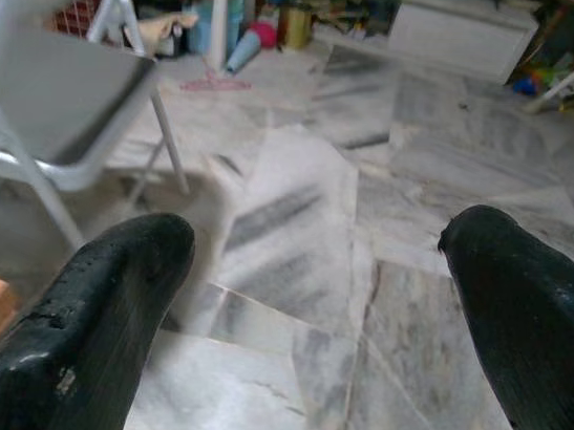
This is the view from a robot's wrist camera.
- How far away does the point at column 477, row 273 sit from the point where this was shot? Reply in plain English.
- Estimated at 3.5 inches.
- How far away does the point at column 516, row 294 sit from the point where this was shot? Reply in plain English.
- Estimated at 3.0 inches.
- How far away does the point at column 8, row 261 sit from the point where this was shot? Reply in plain English.
- Estimated at 35.6 inches.
- How far away does the point at column 390, row 287 sit from the point where this was shot? Reply in plain English.
- Estimated at 40.9 inches.
- How far away does the point at column 13, row 163 sit from the point where this was shot? Reply in plain English.
- Estimated at 22.4 inches.
